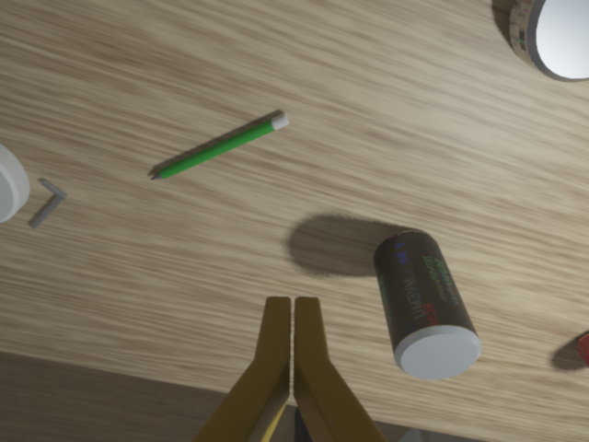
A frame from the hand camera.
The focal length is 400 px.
Query: what is distance of the can @ (423, 308) to the camera
Report lengths in cm. Format: JSON
Result: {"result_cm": 30.8}
Query: what is distance of the hex key @ (51, 205) to the camera
Report lengths in cm. Format: JSON
Result: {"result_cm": 37.0}
Query: what is distance of the pen @ (223, 146) to the camera
Report lengths in cm. Format: JSON
Result: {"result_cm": 32.9}
